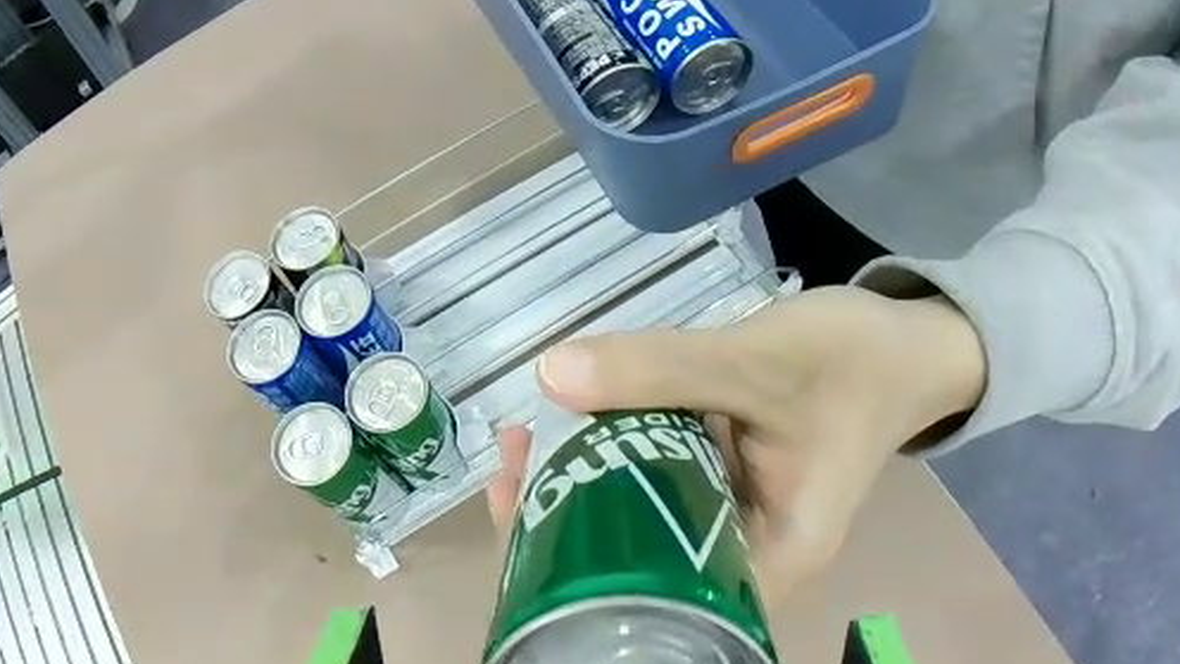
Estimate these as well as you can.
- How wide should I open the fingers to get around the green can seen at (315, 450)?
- Just about 4.3 cm.
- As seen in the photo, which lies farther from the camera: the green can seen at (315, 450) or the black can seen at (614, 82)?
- That's the green can.
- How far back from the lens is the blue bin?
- It's roughly 45.6 cm from the lens.
